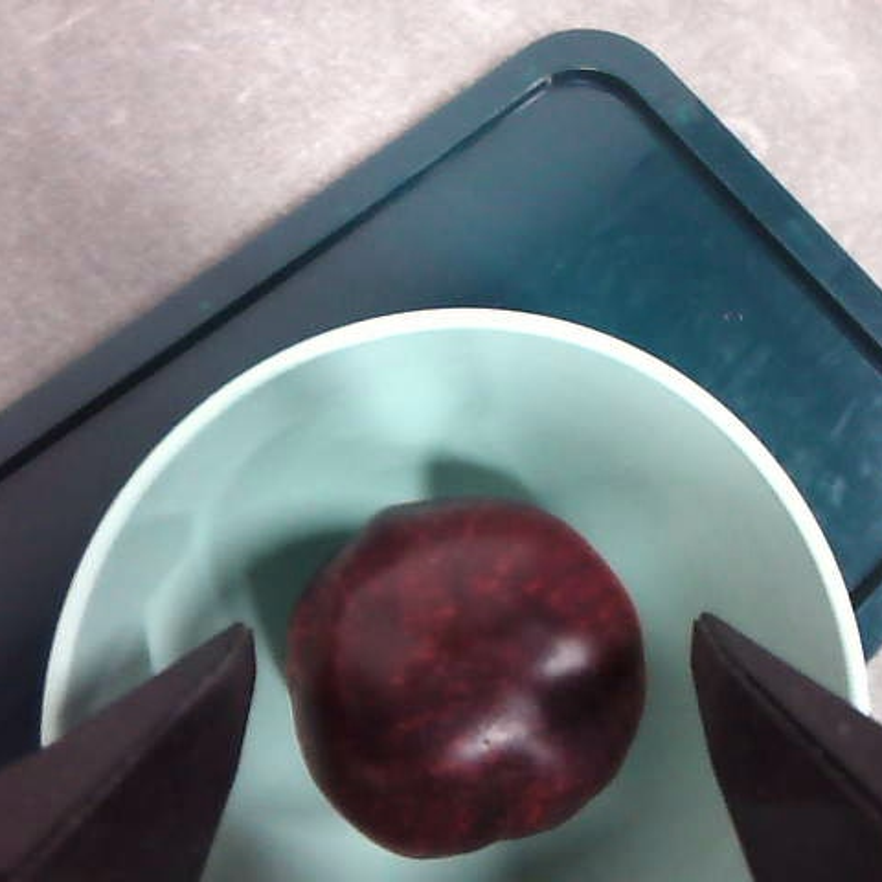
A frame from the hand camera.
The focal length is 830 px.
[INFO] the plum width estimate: 2.2 inches
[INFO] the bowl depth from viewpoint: 5.6 inches
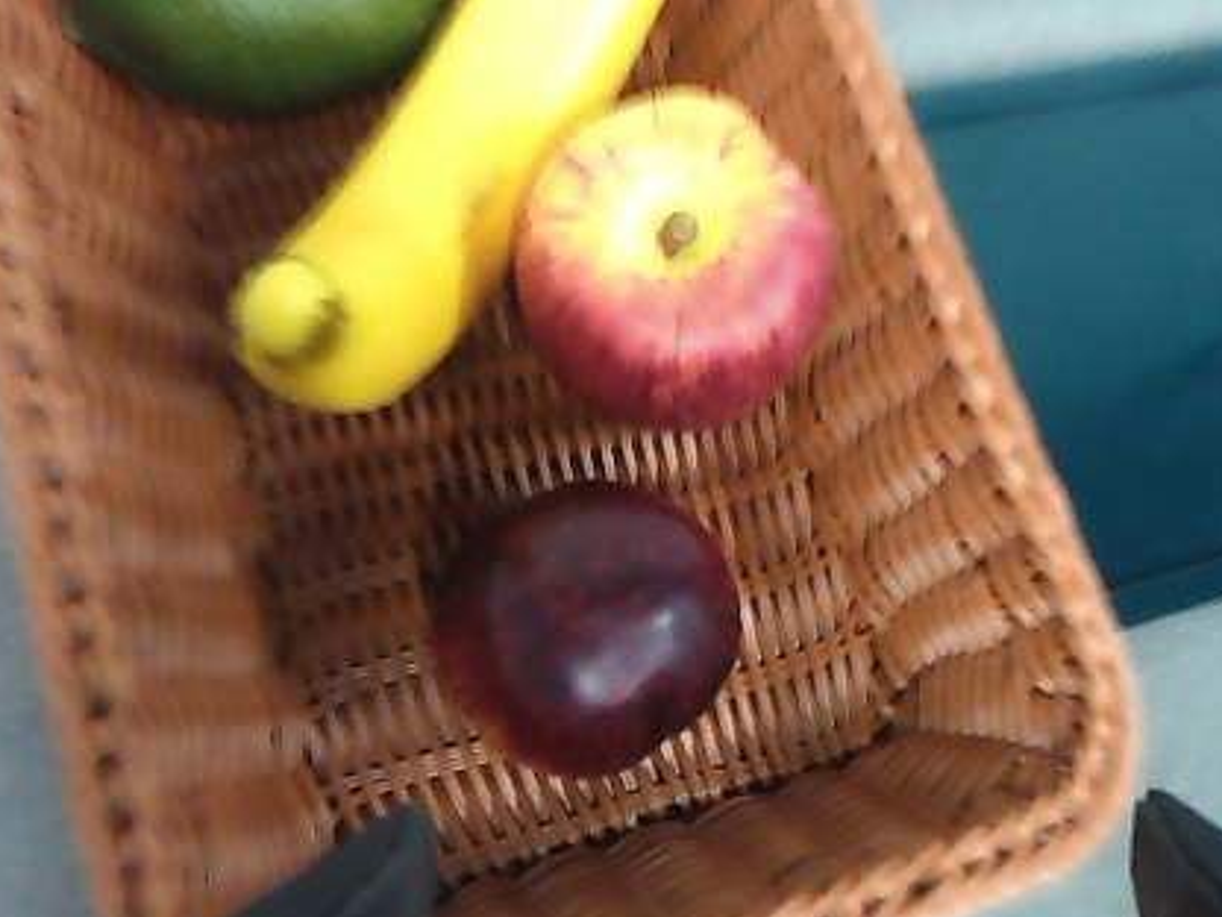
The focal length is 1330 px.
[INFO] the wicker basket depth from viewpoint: 11.3 inches
